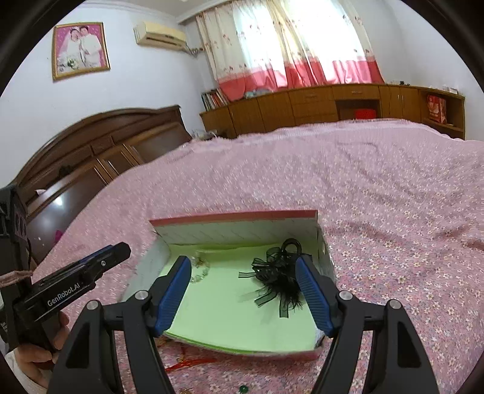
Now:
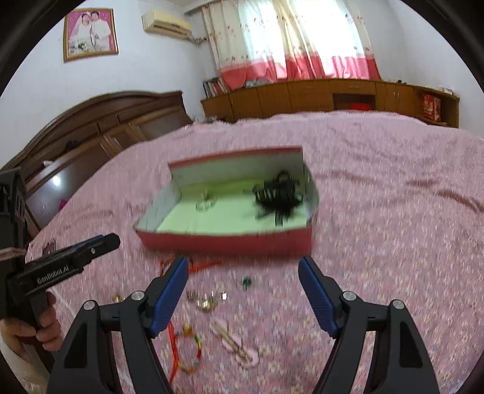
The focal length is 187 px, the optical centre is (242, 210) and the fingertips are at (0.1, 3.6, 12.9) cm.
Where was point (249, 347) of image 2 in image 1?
out of view
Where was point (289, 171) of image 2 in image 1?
[299, 239]
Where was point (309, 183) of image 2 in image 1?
[324, 253]
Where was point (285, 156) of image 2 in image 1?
[294, 221]
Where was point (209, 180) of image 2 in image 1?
[201, 240]
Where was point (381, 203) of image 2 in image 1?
[409, 279]
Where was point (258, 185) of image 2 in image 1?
[259, 258]
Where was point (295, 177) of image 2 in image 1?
[306, 246]
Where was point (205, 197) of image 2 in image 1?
[197, 262]
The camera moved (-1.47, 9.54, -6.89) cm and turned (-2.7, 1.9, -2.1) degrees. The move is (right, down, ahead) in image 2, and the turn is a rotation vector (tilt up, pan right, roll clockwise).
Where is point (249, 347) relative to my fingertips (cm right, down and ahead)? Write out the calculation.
Same point in image 1: out of view, so can't triangulate
Depth by eye ≈ 13.9 cm
Right of the camera ≈ 0.6 cm
Down from the camera ≈ 12.7 cm
Offset = (right, down, depth) − fingertips = (0.6, 12.7, 13.9) − (0.1, 3.6, 12.9) = (0.5, 9.1, 1.0) cm
If I closed now, would that point be between the fingertips? no
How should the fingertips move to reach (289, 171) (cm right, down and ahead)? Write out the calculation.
Same point in image 1: (299, 239)
Lens distortion: small
With the camera's turn undone = (299, 239) rotated by (2.7, -1.9, 2.1) degrees = (291, 232)
Parallax in y = 232 − 171 = 61 px
Pixels from centre = 232 − 210 = 22 px
Depth = (focal length × move down − pixels from centre × move ahead) ÷ parallax = (187 × 9.54 − 22 × (-6.89)) ÷ 61 = (1783.98 − (-151.58)) ÷ 61 = 1935.56 ÷ 61 = 31.7 cm
Right of the camera ≈ 8.3 cm
Down from the camera ≈ -6.9 cm
Offset = (right, down, depth) − fingertips = (8.3, -6.9, 31.7) − (0.1, 3.6, 12.9) = (8.2, -10.5, 18.8) cm
If I closed now, would that point be between the fingertips? no
